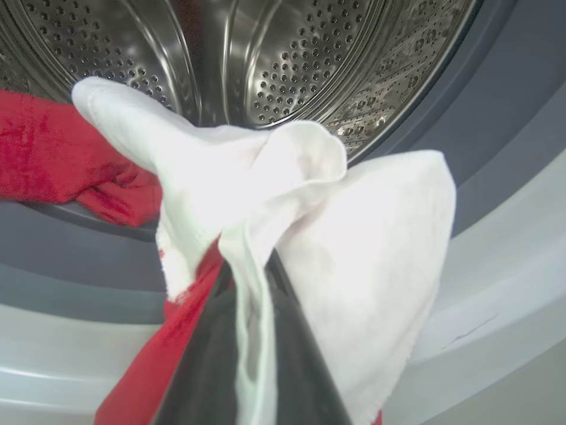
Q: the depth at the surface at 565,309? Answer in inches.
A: It's about 6.7 in away.
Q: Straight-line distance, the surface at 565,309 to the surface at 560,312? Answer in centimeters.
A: Best guess: 0.3 cm.
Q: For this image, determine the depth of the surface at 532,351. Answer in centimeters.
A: Maybe 18.6 cm.
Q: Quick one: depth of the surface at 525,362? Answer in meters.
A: It's roughly 0.191 m from the lens.
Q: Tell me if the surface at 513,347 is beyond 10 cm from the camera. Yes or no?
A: Yes
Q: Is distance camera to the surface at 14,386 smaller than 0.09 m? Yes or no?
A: No
